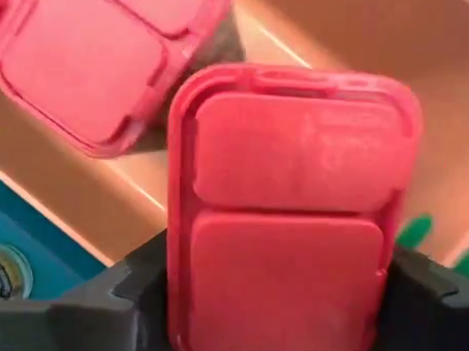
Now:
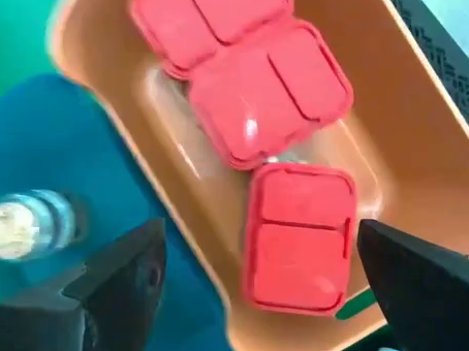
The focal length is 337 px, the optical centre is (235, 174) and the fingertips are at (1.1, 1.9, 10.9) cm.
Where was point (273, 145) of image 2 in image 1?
[138, 97]
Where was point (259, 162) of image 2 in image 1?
[134, 134]
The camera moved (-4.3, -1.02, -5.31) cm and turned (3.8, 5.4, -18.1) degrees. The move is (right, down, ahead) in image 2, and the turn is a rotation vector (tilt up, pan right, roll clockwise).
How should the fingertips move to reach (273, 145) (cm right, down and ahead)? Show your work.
In image 1: (138, 97)
Lens distortion: small
With the camera's turn undone = (138, 97) rotated by (-3.8, -5.4, 18.1) degrees = (131, 87)
Parallax in x = 131 - 273 = -142 px
Pixels from centre = 131 - 235 = -104 px
Depth = (focal length * move right - pixels from centre * move ahead) / parallax = (337 * (-4.3) - (-104) * (-5.31)) / (-142) = (-1449.1 - 552.24) / (-142) = -2001.34 / (-142) = 14.1 cm
Right of the camera = (x - centre x) * depth / focal length = (273 - 235) * 14.1 / 337 = 1.6 cm
Down from the camera = (y - centre y) * depth / focal length = (145 - 174) * 14.1 / 337 = -1.2 cm
From the fingertips = (right, down, depth) - fingertips = (1.6, -1.2, 14.1) - (1.1, 1.9, 10.9) = (0.5, -3.1, 3.2) cm
Would the fingertips close on that exact spot? no
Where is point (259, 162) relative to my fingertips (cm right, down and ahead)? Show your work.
In image 1: (134, 134)
Lens distortion: small
With the camera's turn undone = (134, 134) rotated by (-3.8, -5.4, 18.1) degrees = (114, 120)
Parallax in x = 114 - 259 = -145 px
Pixels from centre = 114 - 235 = -121 px
Depth = (focal length * move right - pixels from centre * move ahead) / parallax = (337 * (-4.3) - (-121) * (-5.31)) / (-145) = (-1449.1 - 642.51) / (-145) = -2091.61 / (-145) = 14.4 cm
Right of the camera = (x - centre x) * depth / focal length = (259 - 235) * 14.4 / 337 = 1.0 cm
Down from the camera = (y - centre y) * depth / focal length = (162 - 174) * 14.4 / 337 = -0.5 cm
From the fingertips = (right, down, depth) - fingertips = (1.0, -0.5, 14.4) - (1.1, 1.9, 10.9) = (-0.1, -2.4, 3.5) cm
Would the fingertips close on that exact spot? no
